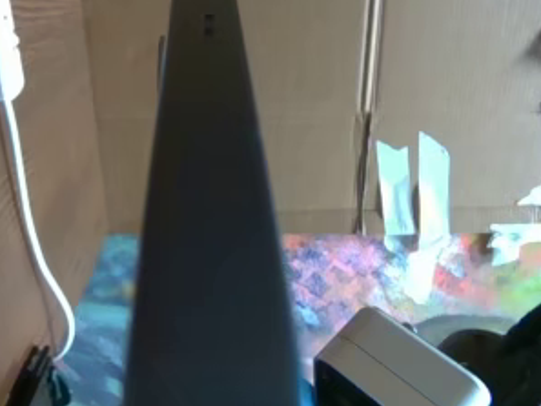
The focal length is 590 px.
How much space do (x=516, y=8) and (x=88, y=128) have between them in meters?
0.654

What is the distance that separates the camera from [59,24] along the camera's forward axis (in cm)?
76.3

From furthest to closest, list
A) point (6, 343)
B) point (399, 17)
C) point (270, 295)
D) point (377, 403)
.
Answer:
point (399, 17), point (6, 343), point (377, 403), point (270, 295)

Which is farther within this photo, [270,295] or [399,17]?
[399,17]

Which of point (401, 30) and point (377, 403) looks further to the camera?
point (401, 30)

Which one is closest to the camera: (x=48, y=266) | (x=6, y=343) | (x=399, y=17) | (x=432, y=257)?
(x=6, y=343)

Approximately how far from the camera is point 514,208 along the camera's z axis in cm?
104.2

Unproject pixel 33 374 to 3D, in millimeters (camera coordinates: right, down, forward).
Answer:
(-255, 184, 607)

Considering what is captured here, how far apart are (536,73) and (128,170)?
655mm

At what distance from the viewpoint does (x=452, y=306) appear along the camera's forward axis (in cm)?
112.4

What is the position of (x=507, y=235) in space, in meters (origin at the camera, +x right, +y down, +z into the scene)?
(0.405, 0.058, 1.065)

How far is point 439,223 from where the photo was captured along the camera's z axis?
1.047 meters

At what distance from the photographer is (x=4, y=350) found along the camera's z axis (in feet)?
1.849

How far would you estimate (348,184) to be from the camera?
1009 mm

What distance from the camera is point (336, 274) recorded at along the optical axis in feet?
3.581

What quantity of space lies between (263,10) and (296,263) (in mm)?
440

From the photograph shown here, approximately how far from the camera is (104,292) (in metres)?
1.077

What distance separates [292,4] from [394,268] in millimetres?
494

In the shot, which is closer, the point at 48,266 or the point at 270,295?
the point at 270,295

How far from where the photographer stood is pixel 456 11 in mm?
900

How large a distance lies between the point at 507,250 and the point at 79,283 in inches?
28.76

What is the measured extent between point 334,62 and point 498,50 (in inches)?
9.51

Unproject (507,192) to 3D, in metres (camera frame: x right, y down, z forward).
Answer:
(0.390, -0.017, 1.028)
